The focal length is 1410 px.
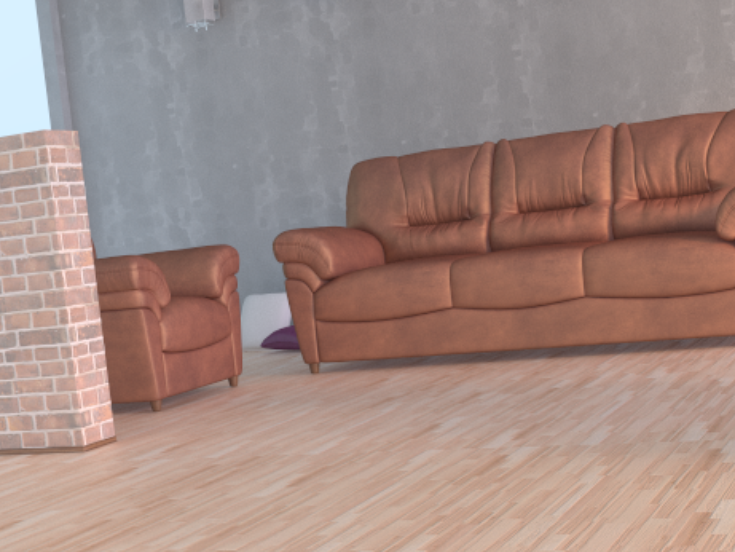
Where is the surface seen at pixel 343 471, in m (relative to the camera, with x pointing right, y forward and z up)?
(-0.06, 3.71, -0.51)

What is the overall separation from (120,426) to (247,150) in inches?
134

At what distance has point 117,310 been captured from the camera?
5.46 m

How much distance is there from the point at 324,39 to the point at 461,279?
8.27 feet

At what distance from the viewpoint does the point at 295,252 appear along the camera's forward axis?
6.32 m

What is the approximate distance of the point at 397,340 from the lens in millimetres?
6187

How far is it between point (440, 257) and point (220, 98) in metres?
2.47

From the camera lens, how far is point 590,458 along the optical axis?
355cm

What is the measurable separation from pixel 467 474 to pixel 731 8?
4.49 m

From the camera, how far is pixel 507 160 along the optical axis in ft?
22.1

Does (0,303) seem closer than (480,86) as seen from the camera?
Yes

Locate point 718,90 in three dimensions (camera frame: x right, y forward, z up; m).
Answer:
(1.73, 7.35, 0.91)

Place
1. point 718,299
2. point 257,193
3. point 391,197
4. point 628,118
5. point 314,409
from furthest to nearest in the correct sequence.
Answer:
point 257,193, point 628,118, point 391,197, point 718,299, point 314,409

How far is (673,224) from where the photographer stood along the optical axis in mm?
6315

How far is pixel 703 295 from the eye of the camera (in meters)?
5.73

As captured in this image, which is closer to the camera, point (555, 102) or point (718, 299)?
point (718, 299)

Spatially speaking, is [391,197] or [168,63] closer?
[391,197]

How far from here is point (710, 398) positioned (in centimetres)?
440

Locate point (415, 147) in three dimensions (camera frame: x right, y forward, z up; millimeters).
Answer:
(255, 7942, 701)

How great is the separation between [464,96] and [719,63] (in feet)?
4.29

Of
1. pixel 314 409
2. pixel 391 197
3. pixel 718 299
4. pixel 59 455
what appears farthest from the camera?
pixel 391 197

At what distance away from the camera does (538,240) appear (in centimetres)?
653

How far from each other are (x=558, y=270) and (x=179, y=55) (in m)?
3.41
